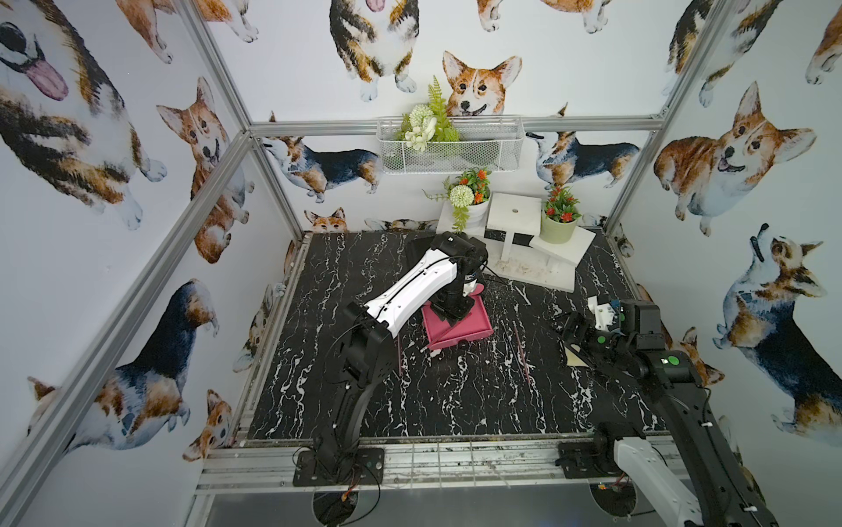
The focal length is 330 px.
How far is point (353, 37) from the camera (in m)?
0.792
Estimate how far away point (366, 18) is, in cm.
76.4
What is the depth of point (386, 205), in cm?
119.0
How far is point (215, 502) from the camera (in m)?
0.715
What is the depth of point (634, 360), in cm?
55.2
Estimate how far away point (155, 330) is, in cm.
62.9
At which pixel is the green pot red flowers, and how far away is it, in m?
(560, 214), 0.907 m
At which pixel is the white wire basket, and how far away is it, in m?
(489, 138), 0.955 m
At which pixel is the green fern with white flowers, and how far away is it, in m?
(425, 124), 0.802 m
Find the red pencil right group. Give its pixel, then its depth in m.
(522, 359), 0.917 m
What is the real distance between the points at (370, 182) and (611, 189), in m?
0.838
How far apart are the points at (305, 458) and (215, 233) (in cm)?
57.9
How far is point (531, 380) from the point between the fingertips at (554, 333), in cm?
19.4
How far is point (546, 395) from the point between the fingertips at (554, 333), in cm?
20.7
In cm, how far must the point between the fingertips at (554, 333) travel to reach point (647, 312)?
22.9
